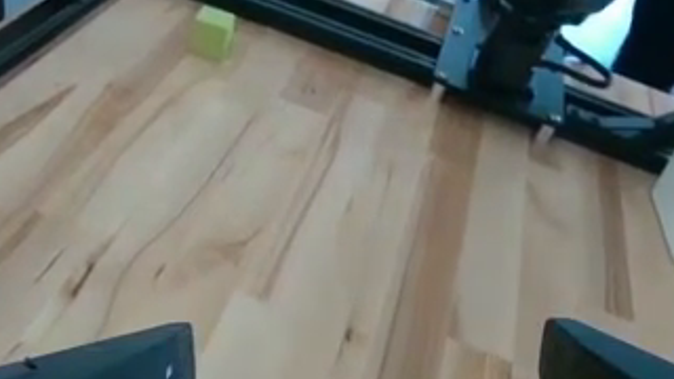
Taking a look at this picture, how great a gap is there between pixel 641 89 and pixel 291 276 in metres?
0.541

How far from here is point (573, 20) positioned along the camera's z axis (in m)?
0.598

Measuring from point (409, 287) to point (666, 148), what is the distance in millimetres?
336

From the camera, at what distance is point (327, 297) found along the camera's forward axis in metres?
0.421

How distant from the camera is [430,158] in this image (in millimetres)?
566

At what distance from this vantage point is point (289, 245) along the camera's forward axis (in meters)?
0.446

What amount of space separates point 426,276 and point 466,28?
1.161 feet

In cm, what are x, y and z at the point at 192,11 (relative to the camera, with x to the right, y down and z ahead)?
(-13.5, -16.5, 64.3)

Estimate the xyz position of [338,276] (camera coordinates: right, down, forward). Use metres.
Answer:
(0.000, 0.057, 0.437)

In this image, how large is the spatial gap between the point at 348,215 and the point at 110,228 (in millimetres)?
164

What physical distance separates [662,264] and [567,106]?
0.184 m

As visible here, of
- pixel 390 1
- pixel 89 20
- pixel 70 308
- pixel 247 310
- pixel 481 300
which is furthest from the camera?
pixel 390 1

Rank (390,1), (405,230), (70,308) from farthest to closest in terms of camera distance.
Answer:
1. (390,1)
2. (405,230)
3. (70,308)

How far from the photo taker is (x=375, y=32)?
2.261 feet

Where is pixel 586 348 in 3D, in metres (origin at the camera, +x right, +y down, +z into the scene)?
(0.034, 0.022, 0.092)

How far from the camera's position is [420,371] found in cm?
39.7

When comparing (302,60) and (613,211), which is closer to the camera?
(613,211)

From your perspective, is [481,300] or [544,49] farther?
[544,49]

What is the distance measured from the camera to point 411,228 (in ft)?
1.621

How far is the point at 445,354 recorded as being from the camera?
1.356ft

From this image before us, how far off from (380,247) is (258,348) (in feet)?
0.418

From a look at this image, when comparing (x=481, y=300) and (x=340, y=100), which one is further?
(x=340, y=100)

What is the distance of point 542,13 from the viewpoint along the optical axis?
23.55 inches
